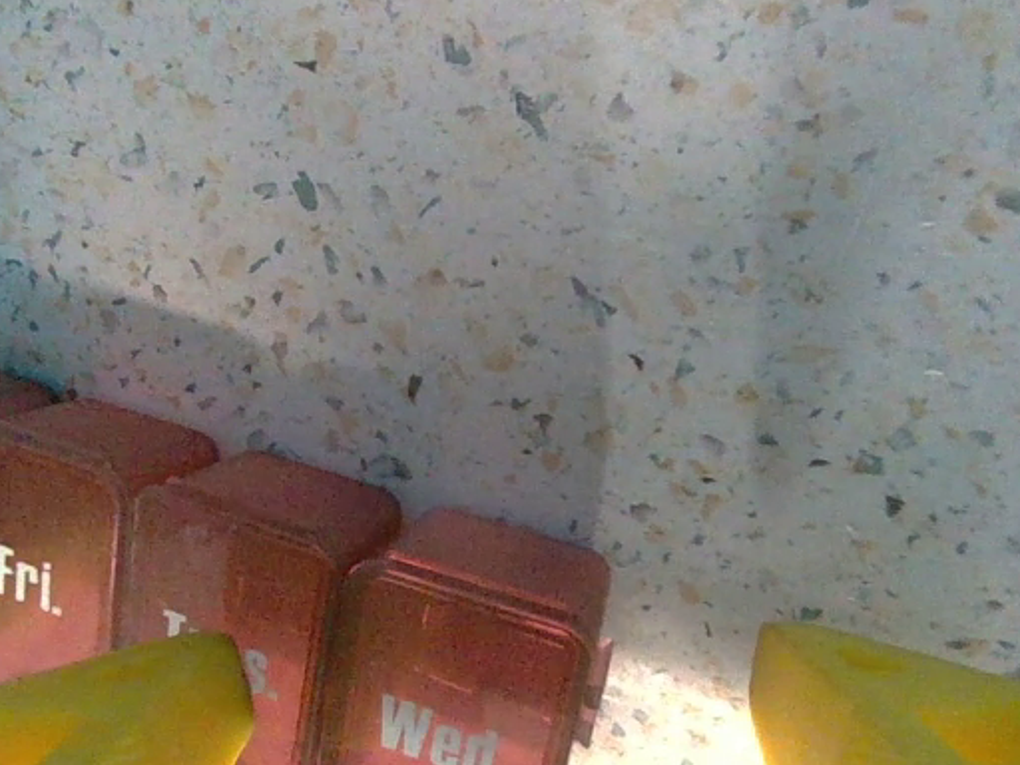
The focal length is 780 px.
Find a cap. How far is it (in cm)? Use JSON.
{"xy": [244, 546], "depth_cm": 8.9}
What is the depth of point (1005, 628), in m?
0.088
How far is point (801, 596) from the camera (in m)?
0.094
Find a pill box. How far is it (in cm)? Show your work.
Pixel: (469, 656)
Edge pixels: (329, 666), (596, 711)
Size in pixels = sqrt((596 - 329)^2 + (711 - 666)^2) = 271 px
Physical size ≈ 3.0 cm
Distance from the camera = focal length * physical size / size in pixels = 780 * 3.0 / 271 = 8.6 cm
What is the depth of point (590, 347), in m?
0.096
